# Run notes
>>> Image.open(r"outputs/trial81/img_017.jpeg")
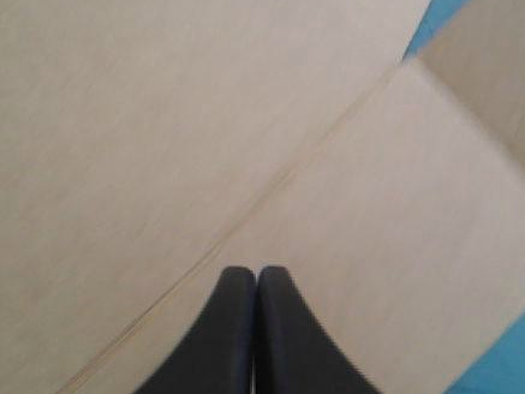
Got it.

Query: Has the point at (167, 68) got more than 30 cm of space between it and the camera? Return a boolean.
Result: false
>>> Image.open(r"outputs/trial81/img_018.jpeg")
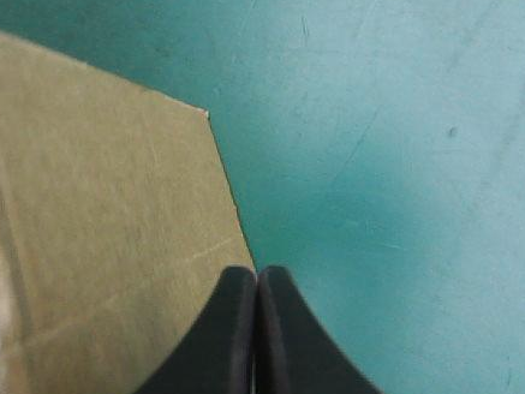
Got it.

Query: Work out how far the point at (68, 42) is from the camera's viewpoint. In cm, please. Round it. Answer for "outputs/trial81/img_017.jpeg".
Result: about 26 cm
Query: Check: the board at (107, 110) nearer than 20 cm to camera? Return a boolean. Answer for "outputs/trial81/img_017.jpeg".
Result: false
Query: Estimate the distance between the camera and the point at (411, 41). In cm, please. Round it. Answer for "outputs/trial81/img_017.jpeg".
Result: about 26 cm
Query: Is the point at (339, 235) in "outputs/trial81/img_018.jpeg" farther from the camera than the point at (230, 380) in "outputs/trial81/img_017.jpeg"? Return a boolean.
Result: true
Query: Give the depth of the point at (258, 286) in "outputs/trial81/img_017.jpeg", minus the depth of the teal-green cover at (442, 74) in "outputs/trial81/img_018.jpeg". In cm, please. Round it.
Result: -14 cm
